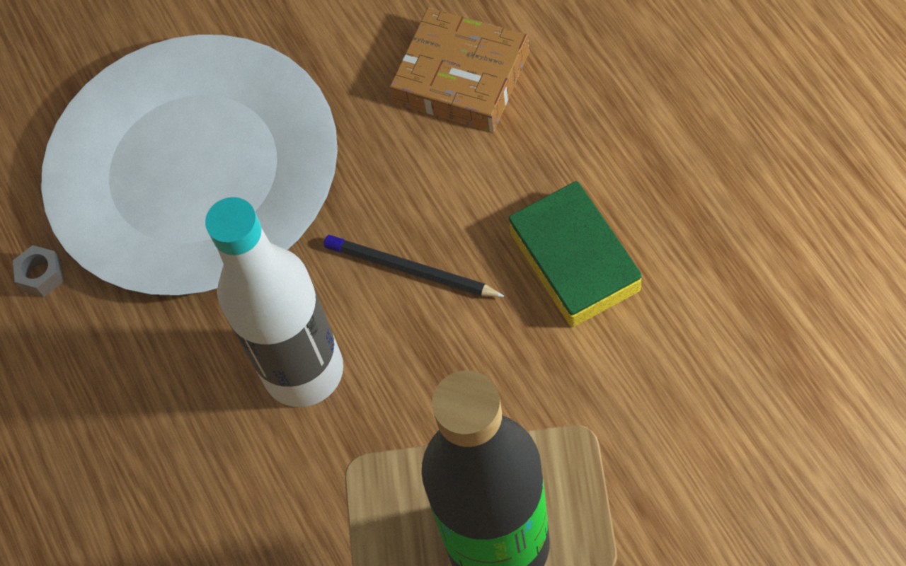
1. Tell me whether the nut at pixel x=32, y=261 is closer to the camera than the bottle at pixel x=484, y=478. Return a boolean.
False
2. Has the pencil at pixel x=409, y=267 got more than 46 cm of space between it and the camera? Return a boolean.
True
3. The sponge at pixel x=575, y=253 nearer to the lens than the surface at x=572, y=473? Return a boolean.
False
